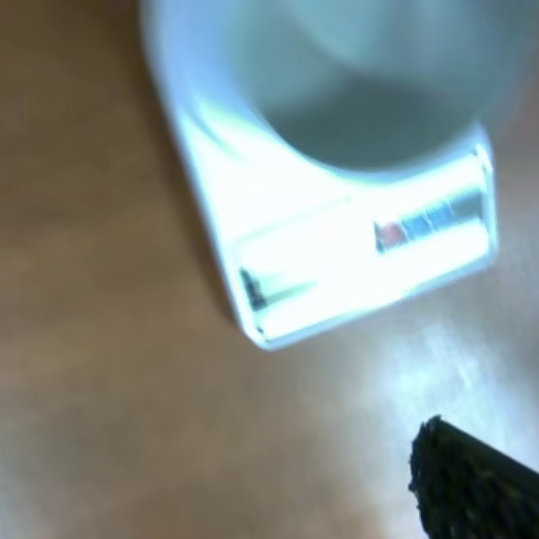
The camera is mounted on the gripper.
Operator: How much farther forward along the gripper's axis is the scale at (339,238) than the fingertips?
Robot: Roughly 165 mm
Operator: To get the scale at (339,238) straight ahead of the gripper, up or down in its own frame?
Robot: Down
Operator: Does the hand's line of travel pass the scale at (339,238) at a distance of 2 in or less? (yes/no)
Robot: No
